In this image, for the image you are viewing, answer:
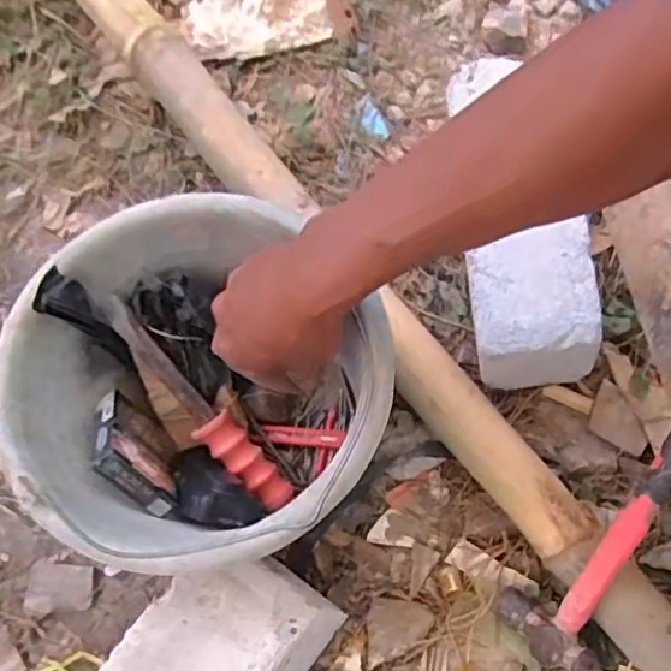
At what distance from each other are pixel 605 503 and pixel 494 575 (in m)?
0.116

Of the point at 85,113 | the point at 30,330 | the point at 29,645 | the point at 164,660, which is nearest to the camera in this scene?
the point at 164,660

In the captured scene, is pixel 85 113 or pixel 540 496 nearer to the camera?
pixel 540 496

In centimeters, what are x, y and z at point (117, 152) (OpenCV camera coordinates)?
(-19.6, -16.5, 76.3)

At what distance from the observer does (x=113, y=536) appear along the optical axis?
447 mm

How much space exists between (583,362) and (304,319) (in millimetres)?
247

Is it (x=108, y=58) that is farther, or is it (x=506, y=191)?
(x=108, y=58)

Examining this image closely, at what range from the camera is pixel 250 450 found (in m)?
0.568

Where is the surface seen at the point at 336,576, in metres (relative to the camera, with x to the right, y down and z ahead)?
(0.002, 0.203, 0.560)

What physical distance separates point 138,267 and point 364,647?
33.7 centimetres

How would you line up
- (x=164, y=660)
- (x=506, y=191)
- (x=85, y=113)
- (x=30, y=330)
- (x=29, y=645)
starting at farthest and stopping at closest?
(x=85, y=113) > (x=29, y=645) > (x=30, y=330) > (x=164, y=660) > (x=506, y=191)

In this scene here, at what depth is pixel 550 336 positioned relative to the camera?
50.8 cm

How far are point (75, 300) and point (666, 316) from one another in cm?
40.9

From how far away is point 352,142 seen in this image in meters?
0.712

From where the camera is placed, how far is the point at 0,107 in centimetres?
80.6

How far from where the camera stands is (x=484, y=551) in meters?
0.554

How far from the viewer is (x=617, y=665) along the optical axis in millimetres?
473

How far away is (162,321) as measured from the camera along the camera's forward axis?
0.554 m

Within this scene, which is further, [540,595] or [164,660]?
[540,595]

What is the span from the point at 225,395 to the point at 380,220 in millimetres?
250

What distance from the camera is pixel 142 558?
0.422m

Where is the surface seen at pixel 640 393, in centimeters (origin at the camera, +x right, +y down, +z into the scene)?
(26.0, 4.9, 54.4)

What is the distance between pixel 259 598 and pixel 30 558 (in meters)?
0.240
